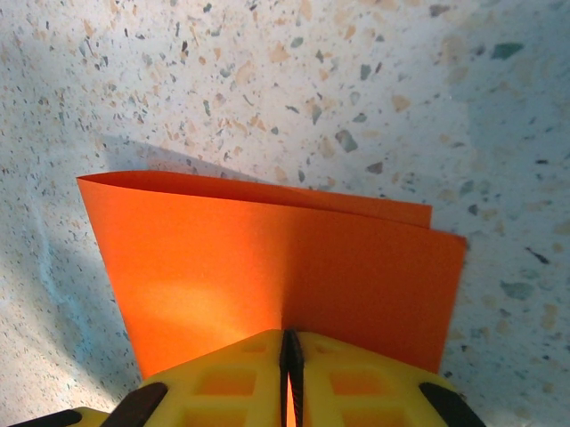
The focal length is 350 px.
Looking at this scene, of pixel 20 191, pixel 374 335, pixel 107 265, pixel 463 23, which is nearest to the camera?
pixel 463 23

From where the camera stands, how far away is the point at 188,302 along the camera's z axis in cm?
10.1

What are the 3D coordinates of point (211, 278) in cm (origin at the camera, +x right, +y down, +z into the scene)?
(-2.0, 1.6, 9.3)

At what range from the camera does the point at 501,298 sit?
0.06 meters

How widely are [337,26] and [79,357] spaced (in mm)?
194

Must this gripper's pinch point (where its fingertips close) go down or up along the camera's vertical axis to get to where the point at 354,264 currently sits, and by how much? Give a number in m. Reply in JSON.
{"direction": "up", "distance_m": 0.025}

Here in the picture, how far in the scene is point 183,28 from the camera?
0.259 feet

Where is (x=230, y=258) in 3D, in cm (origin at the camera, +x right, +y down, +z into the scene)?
(-1.4, 1.0, 8.7)

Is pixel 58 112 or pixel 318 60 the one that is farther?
pixel 58 112

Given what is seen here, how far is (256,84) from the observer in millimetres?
74

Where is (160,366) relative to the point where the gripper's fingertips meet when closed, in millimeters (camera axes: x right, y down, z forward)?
(-46, 19, 31)

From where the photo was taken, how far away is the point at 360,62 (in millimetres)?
62

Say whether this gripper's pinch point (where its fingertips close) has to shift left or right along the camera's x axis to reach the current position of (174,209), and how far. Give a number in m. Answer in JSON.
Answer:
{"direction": "left", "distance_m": 0.030}

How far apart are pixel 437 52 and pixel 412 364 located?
0.06m

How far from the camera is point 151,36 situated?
8.5 cm

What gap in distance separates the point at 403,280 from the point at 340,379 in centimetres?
2.4

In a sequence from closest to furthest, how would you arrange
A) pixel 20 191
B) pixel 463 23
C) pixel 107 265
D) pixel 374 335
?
1. pixel 463 23
2. pixel 374 335
3. pixel 107 265
4. pixel 20 191

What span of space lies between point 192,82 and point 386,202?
5.3 cm

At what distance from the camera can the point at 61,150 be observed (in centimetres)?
12.2

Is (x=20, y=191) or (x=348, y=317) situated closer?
(x=348, y=317)

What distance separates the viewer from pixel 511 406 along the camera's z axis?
67 mm

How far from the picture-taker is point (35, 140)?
0.13 metres

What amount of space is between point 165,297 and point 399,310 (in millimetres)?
69

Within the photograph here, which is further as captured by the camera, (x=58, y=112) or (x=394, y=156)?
(x=58, y=112)

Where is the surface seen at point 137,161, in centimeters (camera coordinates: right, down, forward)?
(-4.4, -1.6, 10.2)

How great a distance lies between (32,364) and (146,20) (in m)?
0.24

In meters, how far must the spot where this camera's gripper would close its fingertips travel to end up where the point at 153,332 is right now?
0.05
